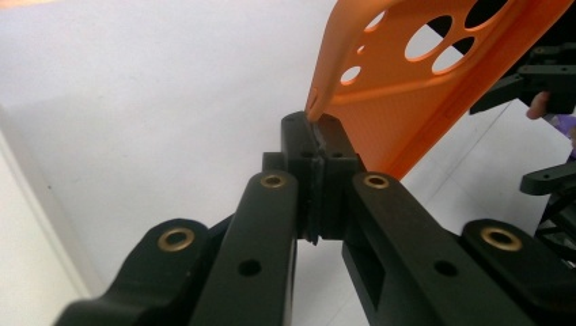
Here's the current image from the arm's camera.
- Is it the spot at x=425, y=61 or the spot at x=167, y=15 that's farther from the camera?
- The spot at x=167, y=15.
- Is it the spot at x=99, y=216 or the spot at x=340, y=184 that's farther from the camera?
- The spot at x=99, y=216.
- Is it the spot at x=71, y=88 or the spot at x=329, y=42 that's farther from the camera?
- The spot at x=71, y=88.
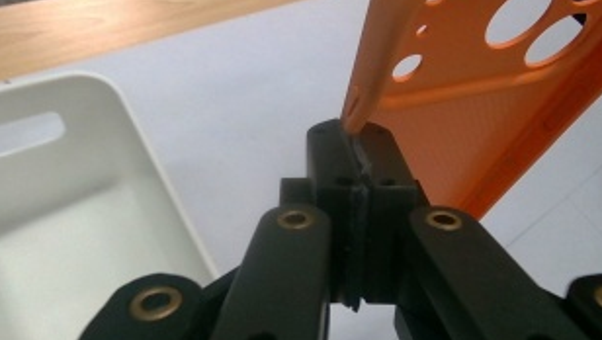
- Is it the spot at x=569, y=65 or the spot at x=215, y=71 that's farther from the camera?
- The spot at x=215, y=71.
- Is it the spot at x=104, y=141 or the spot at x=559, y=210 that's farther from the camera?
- The spot at x=559, y=210.
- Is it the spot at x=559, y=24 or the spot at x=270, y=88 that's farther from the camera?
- The spot at x=559, y=24.
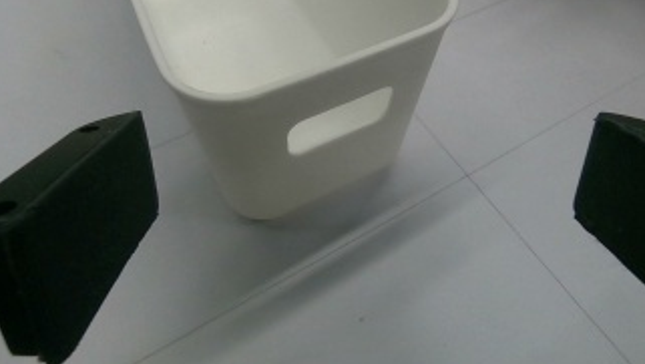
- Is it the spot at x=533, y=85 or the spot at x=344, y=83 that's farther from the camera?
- The spot at x=533, y=85.
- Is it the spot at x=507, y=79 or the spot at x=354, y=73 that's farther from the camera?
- The spot at x=507, y=79.
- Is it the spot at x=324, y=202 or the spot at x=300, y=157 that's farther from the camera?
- The spot at x=324, y=202.
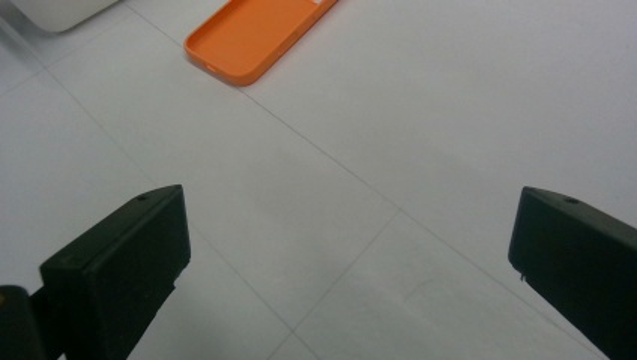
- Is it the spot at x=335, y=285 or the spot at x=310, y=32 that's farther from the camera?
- The spot at x=310, y=32.
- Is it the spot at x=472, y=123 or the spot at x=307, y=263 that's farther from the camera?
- The spot at x=472, y=123.
